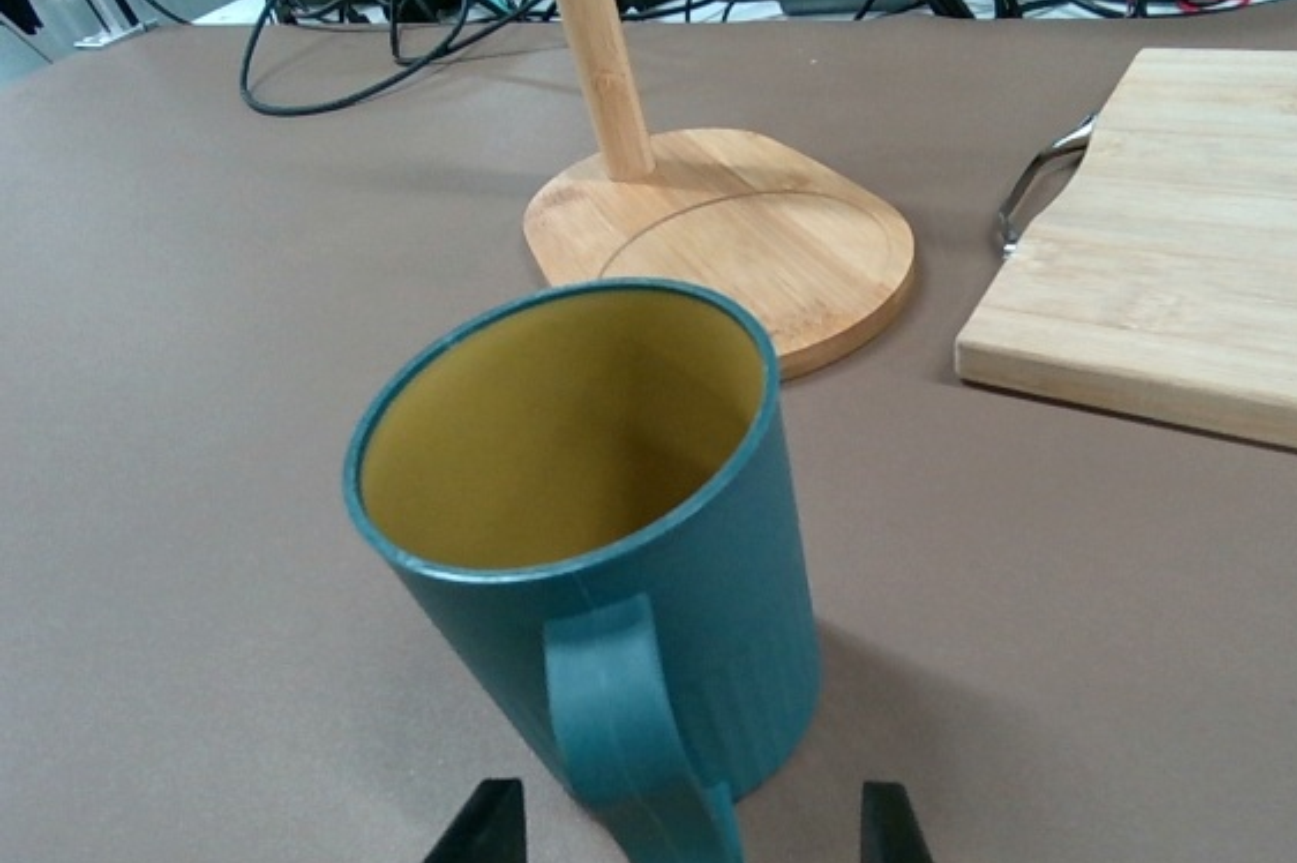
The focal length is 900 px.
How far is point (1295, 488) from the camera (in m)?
0.243
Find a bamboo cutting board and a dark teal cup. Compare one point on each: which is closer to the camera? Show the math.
Bamboo cutting board: at (1203, 287), depth ≈ 28.5 cm
Dark teal cup: at (566, 478), depth ≈ 22.7 cm
Comparison: 22.7 < 28.5
Answer: dark teal cup
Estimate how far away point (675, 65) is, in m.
0.563
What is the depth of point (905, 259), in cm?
33.9
